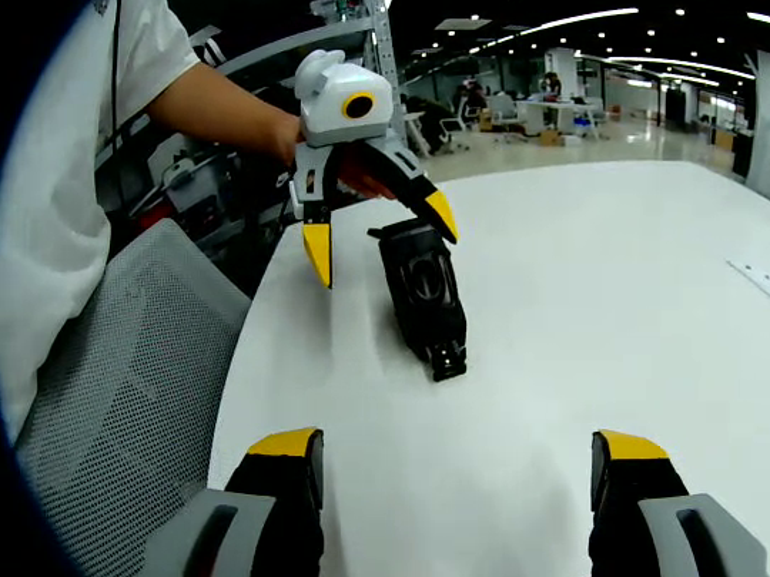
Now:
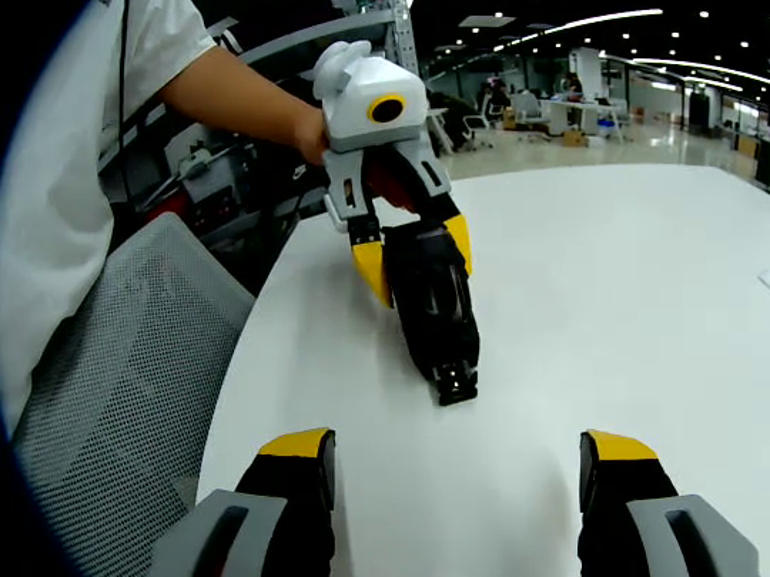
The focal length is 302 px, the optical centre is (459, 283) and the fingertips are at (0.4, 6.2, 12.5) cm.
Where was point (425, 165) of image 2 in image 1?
[399, 155]
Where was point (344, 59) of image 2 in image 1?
[322, 64]
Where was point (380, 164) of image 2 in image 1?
[353, 158]
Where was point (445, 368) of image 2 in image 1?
[437, 348]
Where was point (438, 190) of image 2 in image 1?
[414, 173]
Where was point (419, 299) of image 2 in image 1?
[412, 286]
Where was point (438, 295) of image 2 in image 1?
[430, 282]
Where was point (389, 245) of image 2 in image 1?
[384, 243]
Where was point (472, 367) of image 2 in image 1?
[460, 346]
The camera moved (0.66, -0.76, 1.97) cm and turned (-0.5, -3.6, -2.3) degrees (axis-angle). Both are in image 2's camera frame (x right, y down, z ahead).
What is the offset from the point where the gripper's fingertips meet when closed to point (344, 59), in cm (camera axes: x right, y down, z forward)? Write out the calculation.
Same point in image 1: (322, 64)
Lens distortion: too large to triangulate
Depth ≈ 16.1 cm
Right of the camera ≈ -8.3 cm
Down from the camera ≈ -16.1 cm
Offset = (right, down, depth) - fingertips = (-8.3, -16.1, 16.1) - (0.4, 6.2, 12.5) = (-8.7, -22.3, 3.6) cm
Between the fingers? no
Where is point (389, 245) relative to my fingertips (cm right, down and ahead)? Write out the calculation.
Same point in image 1: (384, 243)
Lens distortion: small
With the camera's turn undone = (384, 243) rotated by (0.5, 3.6, 2.3) degrees = (405, 238)
Disparity in x = 405 - 389 = 16 px
Pixels from centre = 405 - 459 = -54 px
Depth = (focal length × move right - pixels from centre × move ahead) / disparity = (302 × 0.66 - (-54) × 1.97) / 16 = (199.32 - (-106.38)) / 16 = 305.7 / 16 = 19.1 cm
Right of the camera = (x - centre x) × depth / focal length = (389 - 459) × 19.1 / 302 = -4.4 cm
Down from the camera = (y - centre y) × depth / focal length = (245 - 283) × 19.1 / 302 = -2.4 cm
Offset = (right, down, depth) - fingertips = (-4.4, -2.4, 19.1) - (0.4, 6.2, 12.5) = (-4.8, -8.6, 6.6) cm
Between the fingers? no
